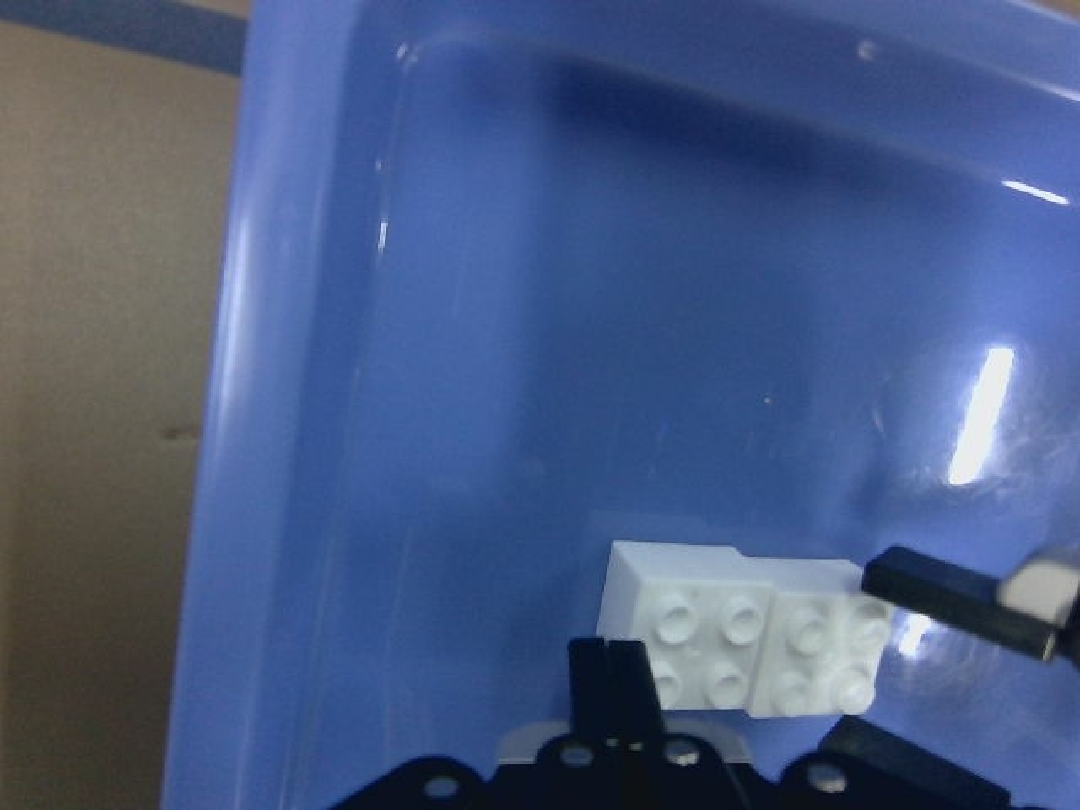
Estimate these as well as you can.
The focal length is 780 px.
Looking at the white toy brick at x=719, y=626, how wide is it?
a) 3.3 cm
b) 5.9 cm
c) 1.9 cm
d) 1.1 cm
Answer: a) 3.3 cm
